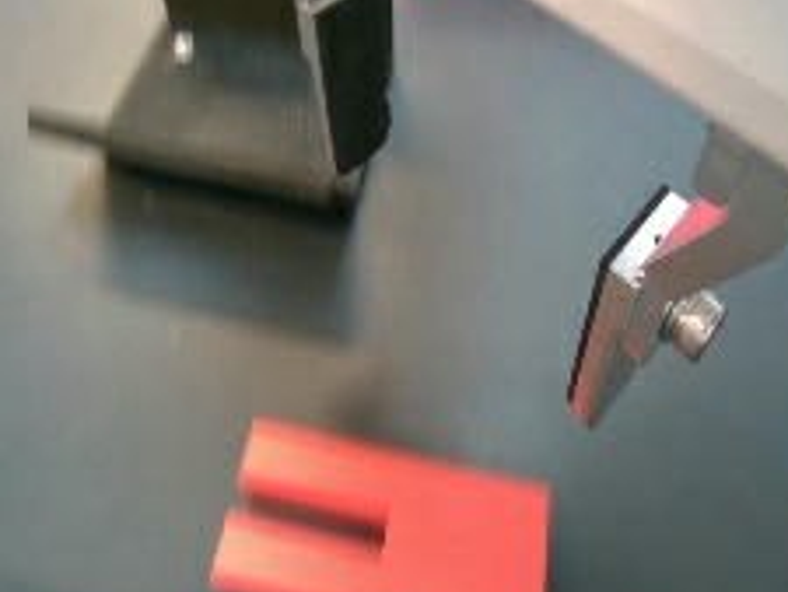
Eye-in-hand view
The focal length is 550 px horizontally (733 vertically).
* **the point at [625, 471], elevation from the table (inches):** 0.0
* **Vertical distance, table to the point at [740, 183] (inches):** 4.8
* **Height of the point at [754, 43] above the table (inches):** 5.8
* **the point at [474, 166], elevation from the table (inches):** 0.0
